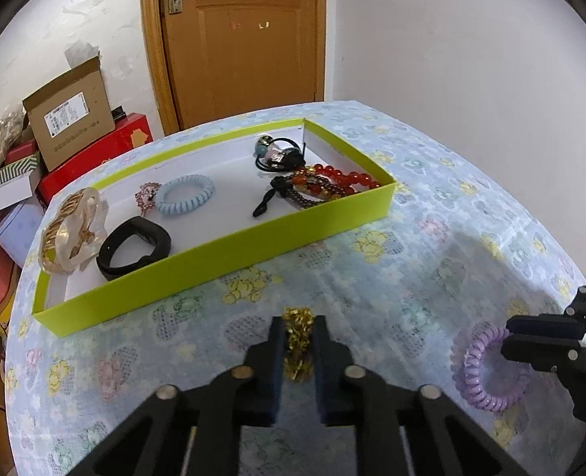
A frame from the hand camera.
Distance of pixel (300, 277) from the lens? I need it in inches. Roughly is fine. Just the number. 6
What's the camera's distance to pixel (120, 184)? I need it in inches. Roughly is fine. Just the number. 8
What's the distance from my viewpoint to pixel (287, 126)? I need it in inches. Roughly is fine. Just the number. 10
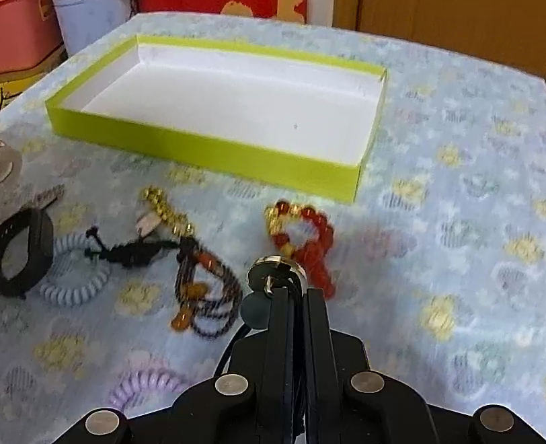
Distance of pixel (467, 120) from the lens? I need it in inches. Roughly is fine. Just the number. 14
What's the camera's distance to pixel (513, 150)? I need it in inches. Roughly is fine. Just the number. 13
What's the distance from my viewpoint to pixel (189, 243)? I need it in inches. Roughly is fine. Just the number. 9
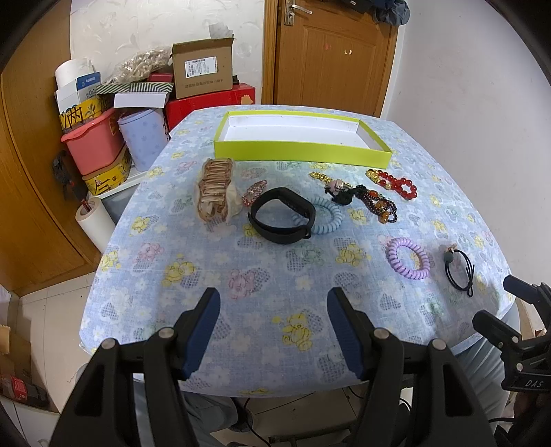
Distance of pixel (294, 402) from the lens? I need it in inches. Roughly is fine. Just the number. 19
What's the camera's distance to pixel (196, 222)? I need it in inches. Roughly is fine. Just the number. 8
What's the distance from my viewpoint to pixel (199, 111)? I need it in inches. Roughly is fine. Just the number. 18
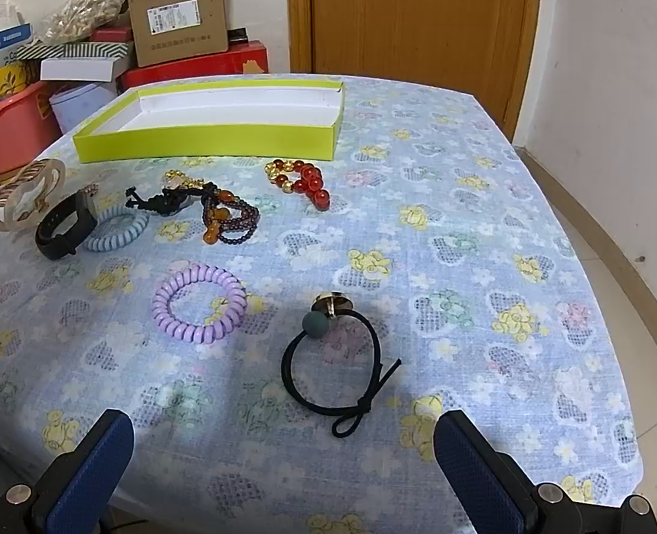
Distance of pixel (86, 236) from the lens? I need it in inches. Roughly is fine. Just the number. 9
What's the camera's distance to pixel (376, 372)? I need it in inches. Roughly is fine. Just the number. 7
What's the distance from my viewpoint to pixel (238, 390)? I need it in inches. Roughly is fine. Just the number. 6
